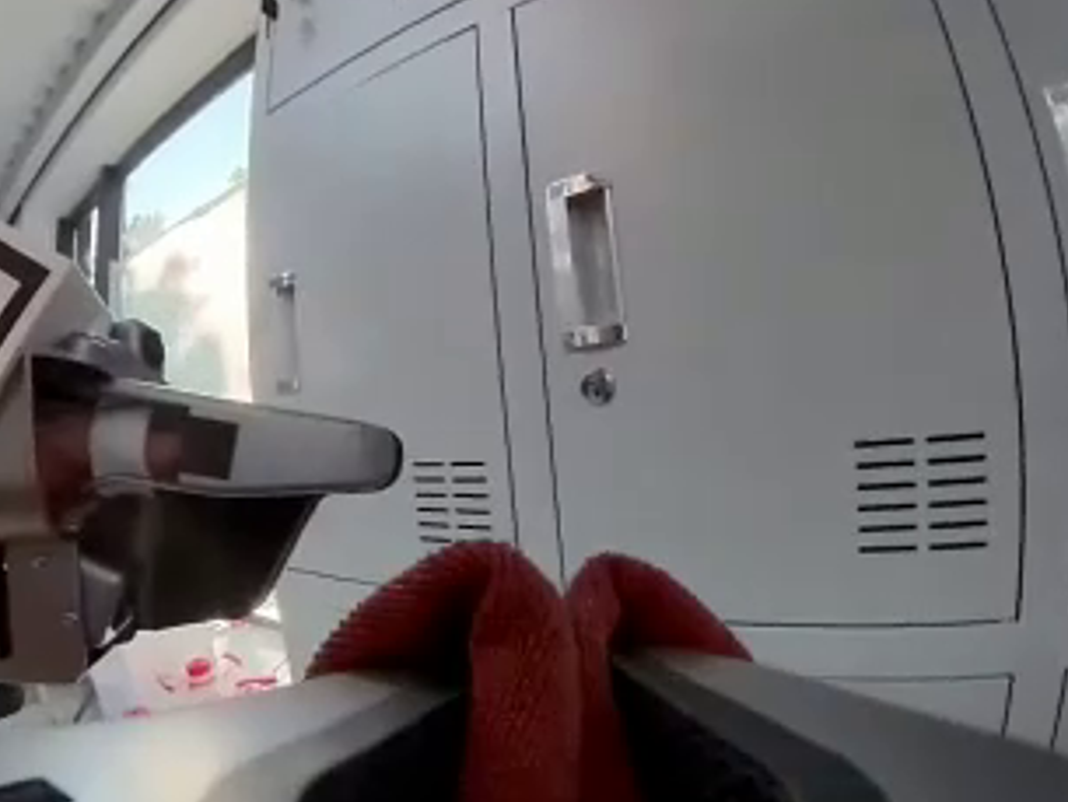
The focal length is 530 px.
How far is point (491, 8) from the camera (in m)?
0.348
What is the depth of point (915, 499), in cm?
23.8
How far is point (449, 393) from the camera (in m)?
0.365
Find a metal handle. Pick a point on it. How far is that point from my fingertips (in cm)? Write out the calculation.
Where the fingertips would meet: at (528, 628), depth ≈ 10.7 cm
Metal handle: at (583, 246), depth ≈ 31.9 cm
Ahead = object depth - fingertip depth = 31.9 - 10.7 = 21.2 cm
Right of the fingertips ≈ 2.0 cm
Down from the fingertips ≈ -13.4 cm
Distance = √(ahead² + right² + down²) = √(21.2² + 2.0² + (-13.4)²) = 25.2 cm
